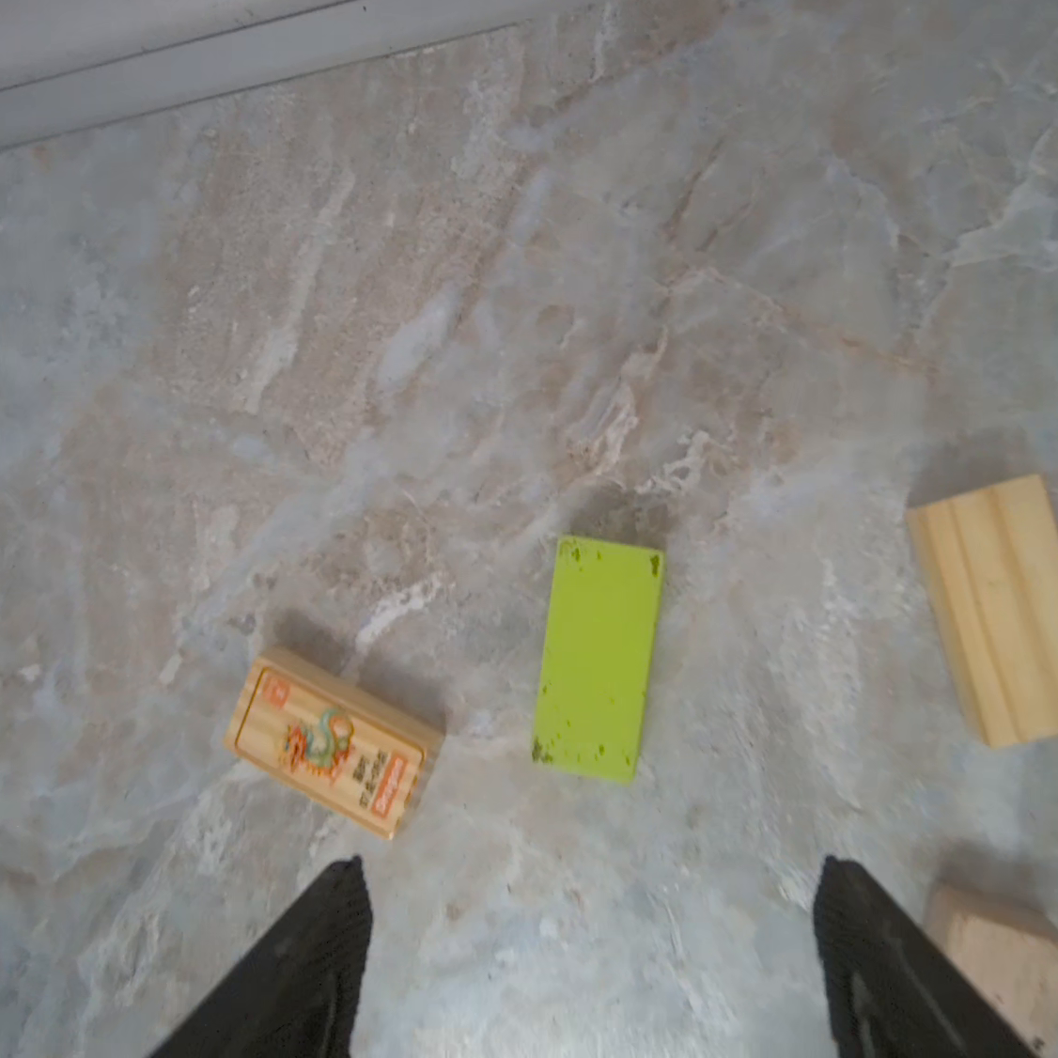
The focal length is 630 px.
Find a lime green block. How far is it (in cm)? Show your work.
Position in the image: (606, 578)
Edge pixels: (544, 651), (648, 666)
Span in the image = √((648 - 544)² + (666 - 651)²) = 105 px
Real span ≈ 2.9 cm
Distance from the camera = focal length × real span / span in the image = 630 × 2.9 / 105 = 17.4 cm
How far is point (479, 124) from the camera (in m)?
0.20
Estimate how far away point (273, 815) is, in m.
0.21
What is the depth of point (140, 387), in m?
0.21
